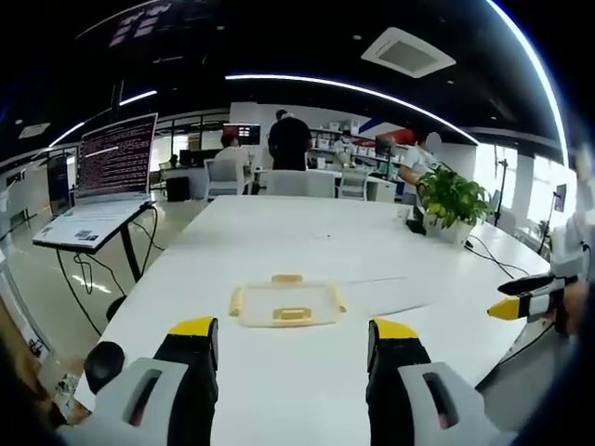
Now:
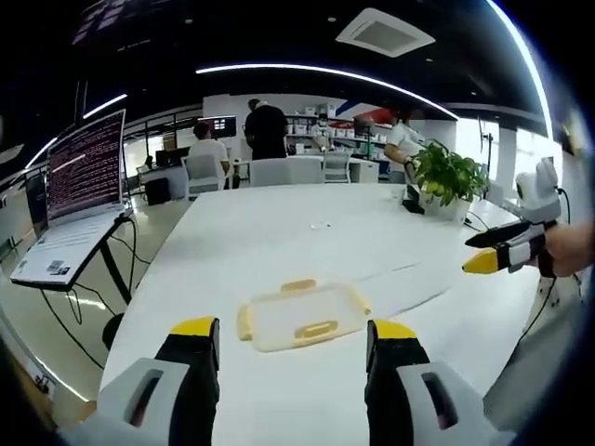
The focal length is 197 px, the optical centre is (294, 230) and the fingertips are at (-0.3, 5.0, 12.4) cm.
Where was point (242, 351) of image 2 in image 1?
[229, 324]
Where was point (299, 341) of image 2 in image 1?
[277, 322]
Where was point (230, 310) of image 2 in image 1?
[226, 294]
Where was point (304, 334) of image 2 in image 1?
[281, 315]
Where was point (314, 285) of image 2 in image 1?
[301, 281]
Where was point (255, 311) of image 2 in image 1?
[246, 294]
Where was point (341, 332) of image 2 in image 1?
[317, 321]
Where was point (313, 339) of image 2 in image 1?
[289, 322]
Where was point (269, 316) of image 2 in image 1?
[258, 300]
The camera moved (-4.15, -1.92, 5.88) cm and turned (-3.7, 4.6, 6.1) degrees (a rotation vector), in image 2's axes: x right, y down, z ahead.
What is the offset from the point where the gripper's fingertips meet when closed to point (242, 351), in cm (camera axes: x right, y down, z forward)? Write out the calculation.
In image 1: (229, 324)
Lens distortion: too large to triangulate
Depth ≈ 22.5 cm
Right of the camera ≈ -7.1 cm
Down from the camera ≈ 16.5 cm
Offset = (right, down, depth) - fingertips = (-7.1, 16.5, 22.5) - (-0.3, 5.0, 12.4) = (-6.8, 11.5, 10.1) cm
Would closing now pinch that exact spot? no
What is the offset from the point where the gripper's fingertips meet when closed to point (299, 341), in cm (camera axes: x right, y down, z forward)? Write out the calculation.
In image 1: (277, 322)
Lens distortion: too large to triangulate
Depth ≈ 23.3 cm
Right of the camera ≈ 0.8 cm
Down from the camera ≈ 14.8 cm
Offset = (right, down, depth) - fingertips = (0.8, 14.8, 23.3) - (-0.3, 5.0, 12.4) = (1.1, 9.8, 10.9) cm
Would closing now pinch that exact spot? no
